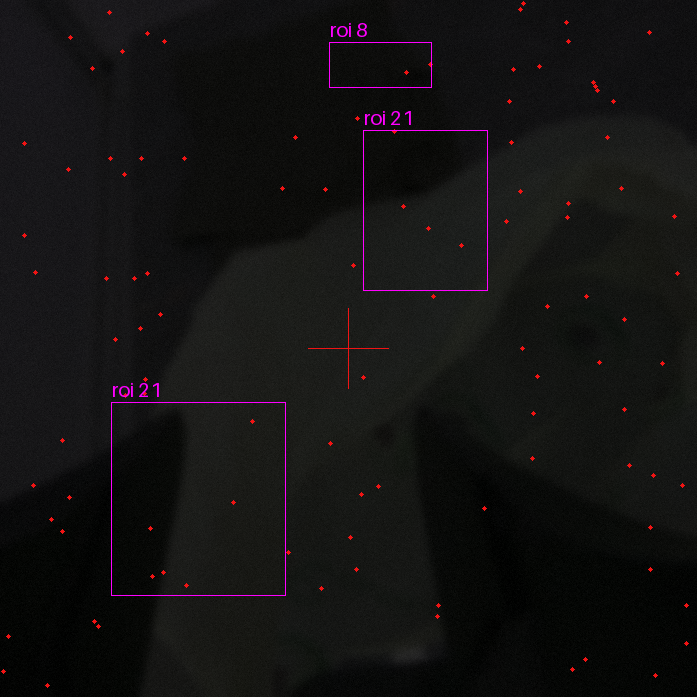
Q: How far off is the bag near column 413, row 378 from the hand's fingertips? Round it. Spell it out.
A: ten centimetres
